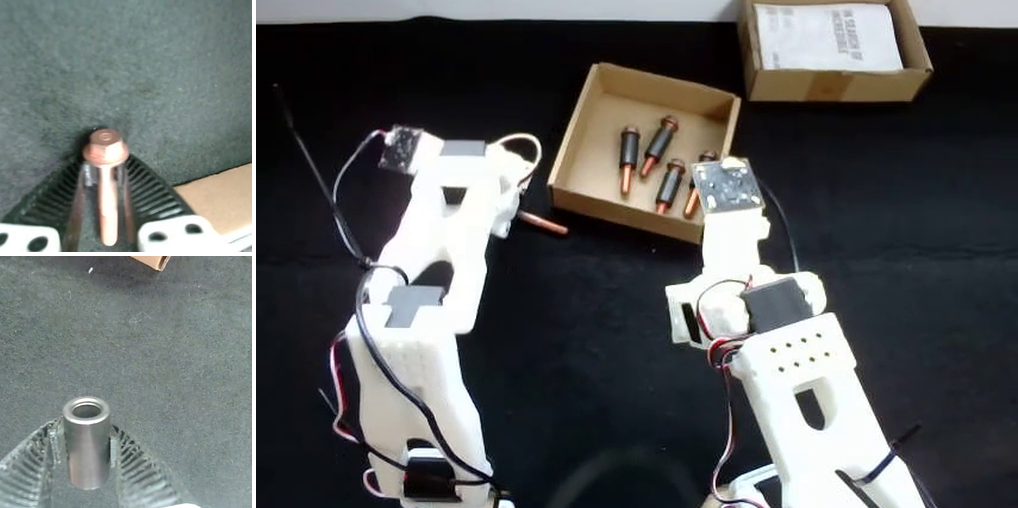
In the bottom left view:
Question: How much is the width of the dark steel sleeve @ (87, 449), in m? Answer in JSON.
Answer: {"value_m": 0.019}

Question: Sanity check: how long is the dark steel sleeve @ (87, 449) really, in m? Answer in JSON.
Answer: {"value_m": 0.041}

